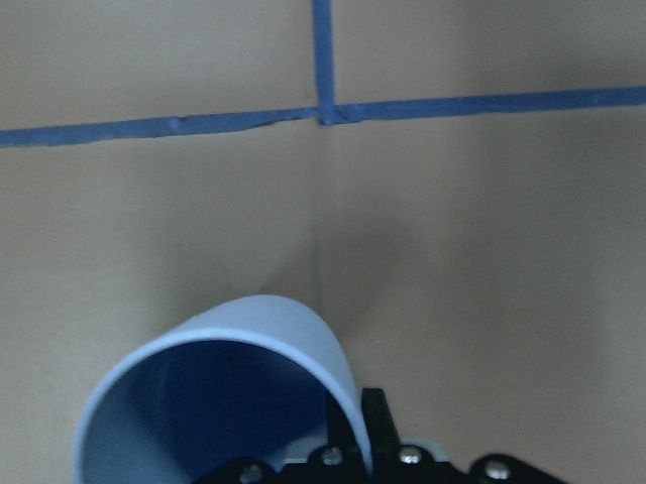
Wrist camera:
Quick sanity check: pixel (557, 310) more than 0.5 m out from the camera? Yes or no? No
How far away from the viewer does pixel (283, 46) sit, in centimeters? 24.0 cm
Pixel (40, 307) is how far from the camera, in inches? 9.4 in
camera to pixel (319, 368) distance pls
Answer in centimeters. 13.8 cm
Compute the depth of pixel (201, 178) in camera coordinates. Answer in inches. 9.4 in
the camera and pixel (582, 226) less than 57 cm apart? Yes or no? Yes
